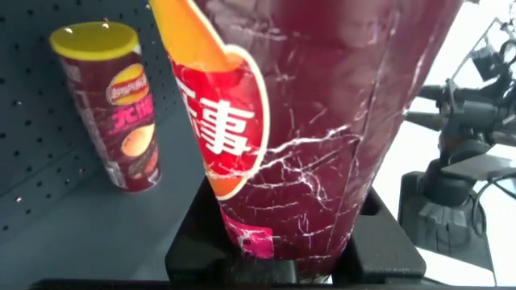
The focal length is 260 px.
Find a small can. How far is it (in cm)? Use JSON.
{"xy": [95, 47], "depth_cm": 23.7}
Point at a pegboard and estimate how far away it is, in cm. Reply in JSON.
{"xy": [49, 159], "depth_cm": 31.0}
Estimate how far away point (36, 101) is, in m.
0.277
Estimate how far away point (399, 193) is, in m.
0.560
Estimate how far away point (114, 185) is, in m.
0.368
